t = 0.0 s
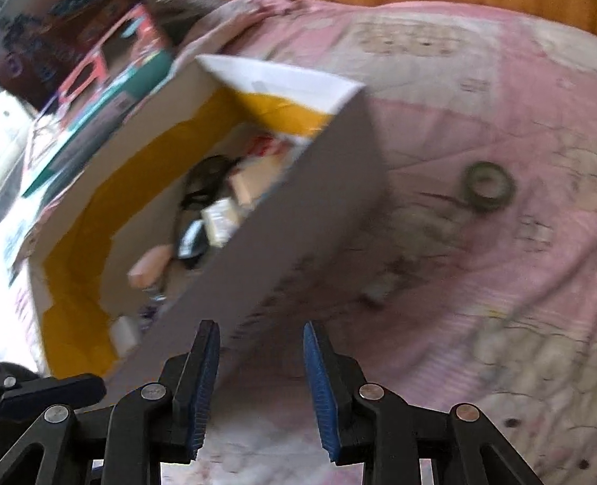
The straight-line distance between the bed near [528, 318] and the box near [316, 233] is 7 in.
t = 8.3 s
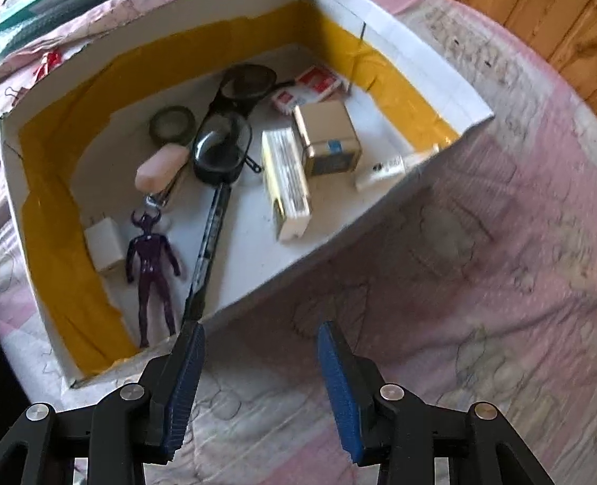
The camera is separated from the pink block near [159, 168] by 10 in.
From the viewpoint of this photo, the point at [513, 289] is 11 in away.
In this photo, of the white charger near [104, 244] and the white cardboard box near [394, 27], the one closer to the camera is the white cardboard box.
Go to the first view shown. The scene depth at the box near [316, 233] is 9 in.
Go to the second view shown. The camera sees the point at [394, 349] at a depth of 10 in.
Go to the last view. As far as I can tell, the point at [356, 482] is 9 in from the camera.
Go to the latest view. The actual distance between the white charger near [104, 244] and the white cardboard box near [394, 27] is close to 12 in.
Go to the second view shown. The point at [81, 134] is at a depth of 10 in.
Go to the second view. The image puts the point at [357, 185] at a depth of 12 in.
